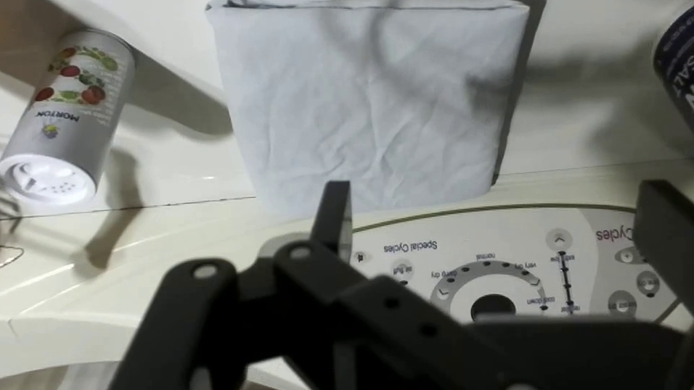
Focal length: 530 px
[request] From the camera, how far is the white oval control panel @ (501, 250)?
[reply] around 16.3 inches
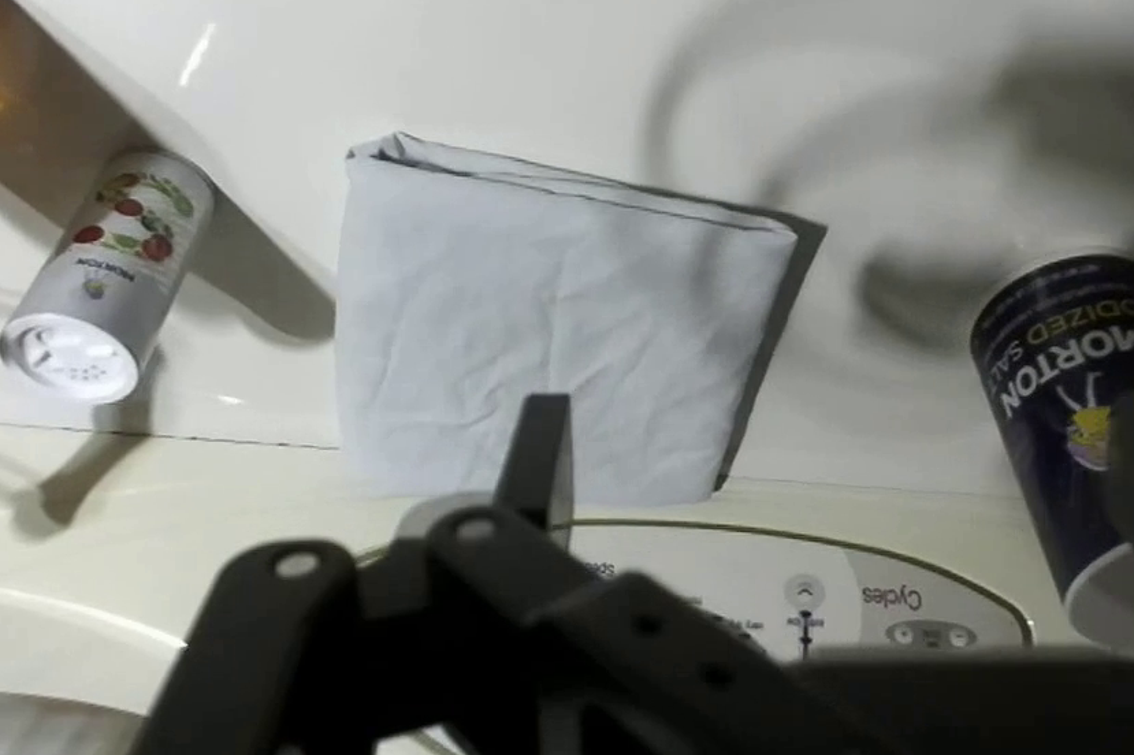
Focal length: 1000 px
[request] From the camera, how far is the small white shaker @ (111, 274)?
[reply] around 12.7 inches
